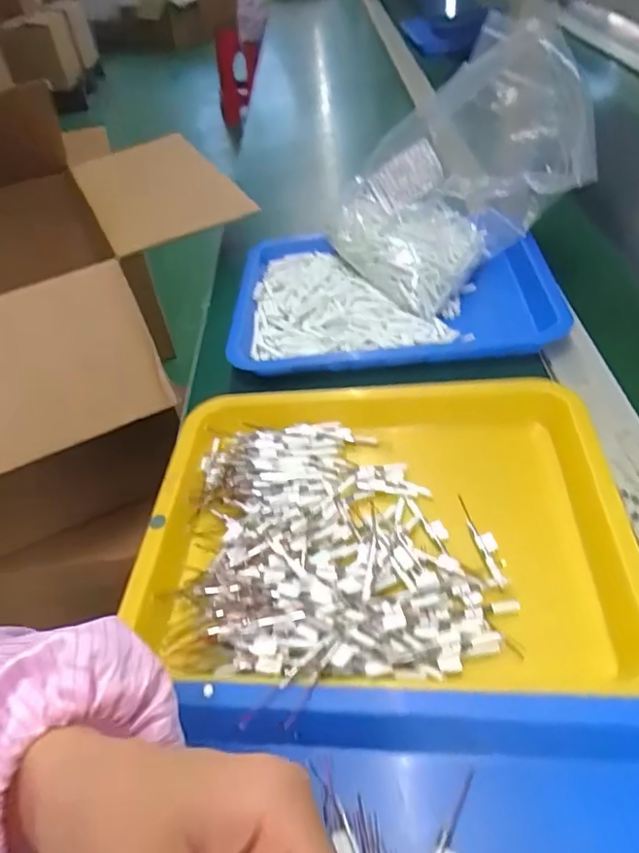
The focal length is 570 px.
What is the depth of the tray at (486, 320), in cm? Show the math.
Opposite edges: (229, 327), (567, 302)
Physical size: about 37.4 cm
Size in the image = sqrt((567 - 229)^2 + (327 - 302)^2) = 339 px
Distance from the camera = focal length * physical size / size in the image = 570 * 37.4 / 339 = 62.9 cm
